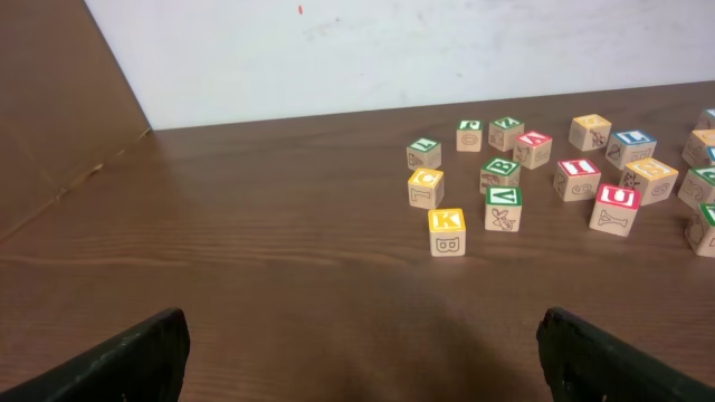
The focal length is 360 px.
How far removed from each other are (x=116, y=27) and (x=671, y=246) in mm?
793

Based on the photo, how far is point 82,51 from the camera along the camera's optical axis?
570 millimetres

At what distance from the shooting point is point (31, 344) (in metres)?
0.31

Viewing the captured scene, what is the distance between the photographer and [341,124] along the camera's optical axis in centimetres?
58.9

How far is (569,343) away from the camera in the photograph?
7.9 cm

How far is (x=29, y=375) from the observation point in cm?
28.8

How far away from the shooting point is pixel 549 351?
0.291ft

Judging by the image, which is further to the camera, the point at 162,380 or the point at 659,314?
the point at 659,314

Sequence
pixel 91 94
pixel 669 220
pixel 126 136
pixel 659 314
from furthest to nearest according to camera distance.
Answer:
pixel 126 136, pixel 91 94, pixel 669 220, pixel 659 314

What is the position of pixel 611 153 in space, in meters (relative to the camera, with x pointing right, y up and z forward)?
(0.274, 0.052, 0.392)

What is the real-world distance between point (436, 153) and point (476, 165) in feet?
0.17

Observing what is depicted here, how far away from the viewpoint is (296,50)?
0.58 m

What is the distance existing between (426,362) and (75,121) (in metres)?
0.62

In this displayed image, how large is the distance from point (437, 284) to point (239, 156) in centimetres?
37.8

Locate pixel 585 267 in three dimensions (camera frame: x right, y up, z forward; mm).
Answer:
(182, -53, 291)

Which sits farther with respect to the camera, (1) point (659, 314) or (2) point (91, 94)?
(2) point (91, 94)

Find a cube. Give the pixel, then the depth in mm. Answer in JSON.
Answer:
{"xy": [534, 147], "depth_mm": 393}

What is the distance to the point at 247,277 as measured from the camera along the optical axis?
341mm
